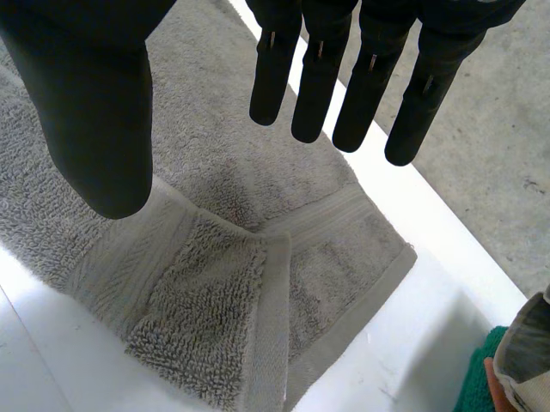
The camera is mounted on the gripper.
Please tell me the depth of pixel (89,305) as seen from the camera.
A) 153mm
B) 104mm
A) 153mm

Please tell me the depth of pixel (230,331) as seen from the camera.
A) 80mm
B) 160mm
B) 160mm

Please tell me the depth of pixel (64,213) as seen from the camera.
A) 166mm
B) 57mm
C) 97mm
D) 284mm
A) 166mm

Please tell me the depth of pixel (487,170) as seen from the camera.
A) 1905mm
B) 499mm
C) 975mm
B) 499mm

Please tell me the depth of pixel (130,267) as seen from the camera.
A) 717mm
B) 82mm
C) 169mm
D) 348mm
C) 169mm

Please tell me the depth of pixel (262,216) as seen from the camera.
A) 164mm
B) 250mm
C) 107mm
B) 250mm

